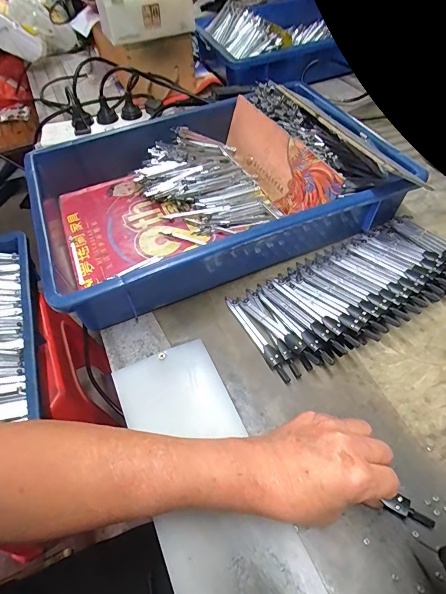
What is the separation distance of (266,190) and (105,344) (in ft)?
0.963

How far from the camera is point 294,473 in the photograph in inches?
9.02

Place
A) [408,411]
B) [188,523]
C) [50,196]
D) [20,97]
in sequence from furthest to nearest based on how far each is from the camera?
1. [20,97]
2. [50,196]
3. [408,411]
4. [188,523]

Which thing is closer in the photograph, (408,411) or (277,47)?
(408,411)

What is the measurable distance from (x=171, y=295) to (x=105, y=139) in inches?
10.37

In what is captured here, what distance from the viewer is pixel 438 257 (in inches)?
14.66

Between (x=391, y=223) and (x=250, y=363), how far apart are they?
254 millimetres

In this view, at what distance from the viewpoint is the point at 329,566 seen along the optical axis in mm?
245

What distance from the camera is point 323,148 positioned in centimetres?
40.9

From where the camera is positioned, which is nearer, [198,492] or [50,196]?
[198,492]

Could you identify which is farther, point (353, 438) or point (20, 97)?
point (20, 97)

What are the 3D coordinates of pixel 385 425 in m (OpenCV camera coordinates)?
(0.141, 0.113, 0.302)

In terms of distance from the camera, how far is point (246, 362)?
0.343 m

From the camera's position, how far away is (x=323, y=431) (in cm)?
24.5

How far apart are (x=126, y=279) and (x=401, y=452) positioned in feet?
0.920

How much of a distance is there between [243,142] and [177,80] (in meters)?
0.259

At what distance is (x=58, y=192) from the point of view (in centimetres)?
49.1

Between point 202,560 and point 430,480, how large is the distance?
7.33 inches

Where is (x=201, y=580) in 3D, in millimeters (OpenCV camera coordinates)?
(-14, 194, 237)

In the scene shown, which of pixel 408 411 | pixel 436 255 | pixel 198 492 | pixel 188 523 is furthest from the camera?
pixel 436 255

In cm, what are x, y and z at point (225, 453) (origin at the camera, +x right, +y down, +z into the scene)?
(0.2, 10.7, 23.8)

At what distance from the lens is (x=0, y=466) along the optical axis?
8.32 inches

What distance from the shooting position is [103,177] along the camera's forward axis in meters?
0.511
